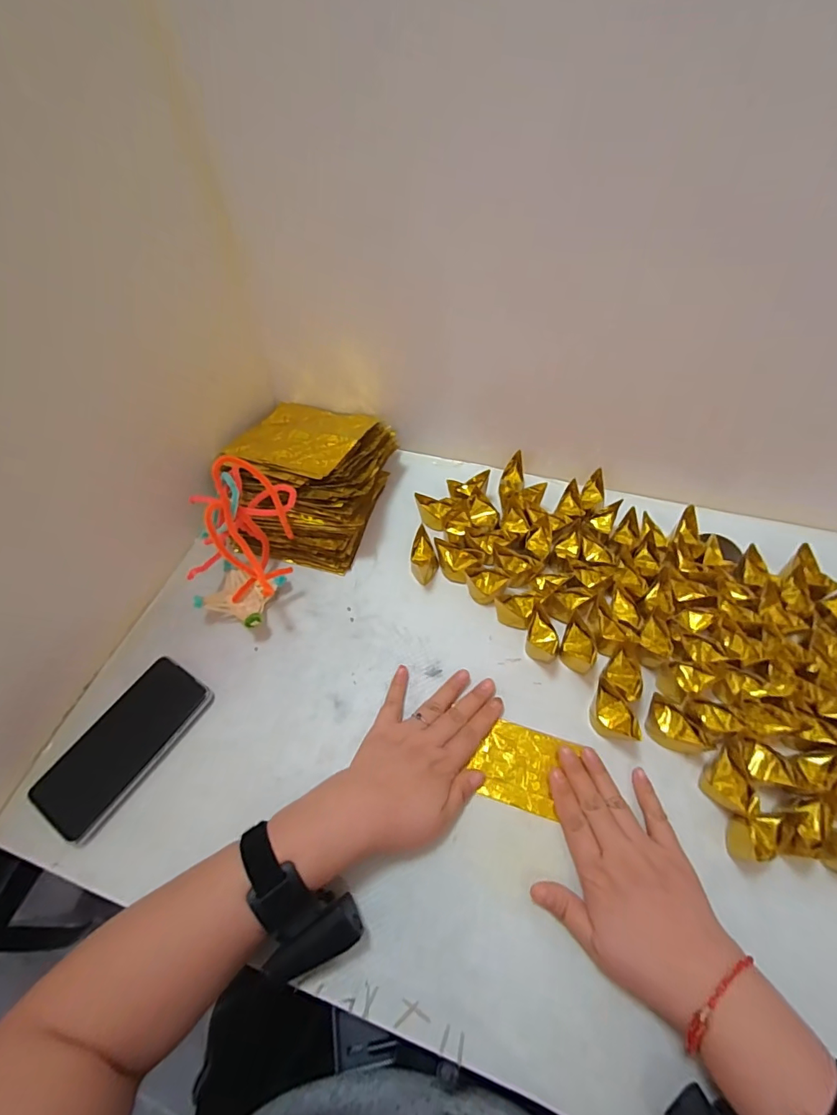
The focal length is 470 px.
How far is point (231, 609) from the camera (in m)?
0.512
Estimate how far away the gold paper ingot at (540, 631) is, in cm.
48.4
